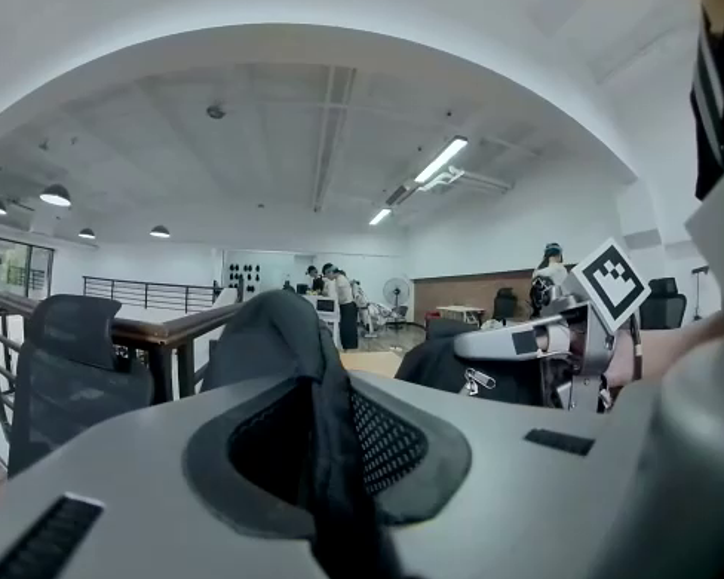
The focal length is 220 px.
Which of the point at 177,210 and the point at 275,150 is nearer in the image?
the point at 275,150

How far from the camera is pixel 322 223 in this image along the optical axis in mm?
5719

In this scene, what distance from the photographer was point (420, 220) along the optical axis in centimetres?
630.2

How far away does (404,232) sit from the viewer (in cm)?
636.5

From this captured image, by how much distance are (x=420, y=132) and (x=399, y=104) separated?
64.9 centimetres

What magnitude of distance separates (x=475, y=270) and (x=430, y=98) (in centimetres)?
336.3

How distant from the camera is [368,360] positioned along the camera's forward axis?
1.30 m

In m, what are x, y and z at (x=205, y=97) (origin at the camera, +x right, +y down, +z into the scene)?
(-2.095, -2.640, 1.936)

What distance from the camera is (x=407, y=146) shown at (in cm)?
334.9

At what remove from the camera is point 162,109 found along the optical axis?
185.2cm

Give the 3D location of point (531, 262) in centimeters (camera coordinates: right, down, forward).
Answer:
(274.3, -36.8, 323.0)

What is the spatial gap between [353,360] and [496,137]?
3.52m

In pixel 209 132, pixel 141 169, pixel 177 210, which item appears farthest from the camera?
pixel 177 210

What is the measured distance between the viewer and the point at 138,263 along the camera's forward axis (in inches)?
163.68

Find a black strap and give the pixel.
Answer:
[327,434]

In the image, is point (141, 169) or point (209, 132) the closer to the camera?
point (209, 132)

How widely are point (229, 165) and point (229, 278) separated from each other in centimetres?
280.0

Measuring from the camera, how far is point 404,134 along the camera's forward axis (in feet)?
9.96
